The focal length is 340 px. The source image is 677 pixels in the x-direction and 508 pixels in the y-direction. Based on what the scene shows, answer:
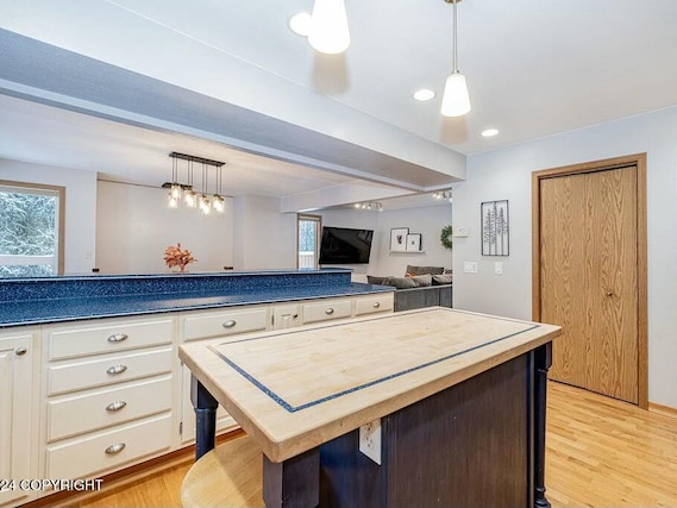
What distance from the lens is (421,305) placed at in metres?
4.75

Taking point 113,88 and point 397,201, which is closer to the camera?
point 113,88

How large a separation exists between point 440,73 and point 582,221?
2.00 meters

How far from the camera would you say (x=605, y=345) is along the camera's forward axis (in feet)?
9.35

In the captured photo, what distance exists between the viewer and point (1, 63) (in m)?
1.62

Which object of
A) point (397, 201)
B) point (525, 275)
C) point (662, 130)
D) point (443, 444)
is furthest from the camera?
point (397, 201)

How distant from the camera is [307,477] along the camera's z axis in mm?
733

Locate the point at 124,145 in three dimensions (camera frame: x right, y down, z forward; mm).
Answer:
(-2225, -1130, 3596)

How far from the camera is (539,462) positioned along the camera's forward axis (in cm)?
151

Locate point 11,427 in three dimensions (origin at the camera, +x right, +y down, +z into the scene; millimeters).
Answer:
(-1530, 815, 1637)

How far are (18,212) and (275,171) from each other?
326 centimetres

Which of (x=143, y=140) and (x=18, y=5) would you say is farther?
(x=143, y=140)

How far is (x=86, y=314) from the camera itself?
183cm

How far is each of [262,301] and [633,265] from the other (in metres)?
3.02

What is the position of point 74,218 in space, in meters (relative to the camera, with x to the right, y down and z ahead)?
(-3.48, -0.47, 4.58)

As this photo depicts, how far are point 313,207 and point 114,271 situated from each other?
3405 millimetres

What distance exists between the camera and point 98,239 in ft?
17.5

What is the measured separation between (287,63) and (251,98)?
294 millimetres

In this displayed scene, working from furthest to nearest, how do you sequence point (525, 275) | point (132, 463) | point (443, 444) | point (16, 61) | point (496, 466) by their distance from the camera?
point (525, 275) → point (132, 463) → point (16, 61) → point (496, 466) → point (443, 444)

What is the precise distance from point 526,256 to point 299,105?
258cm

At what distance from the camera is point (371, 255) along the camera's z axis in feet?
28.6

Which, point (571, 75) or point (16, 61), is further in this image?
point (571, 75)

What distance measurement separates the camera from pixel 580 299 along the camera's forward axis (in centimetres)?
299
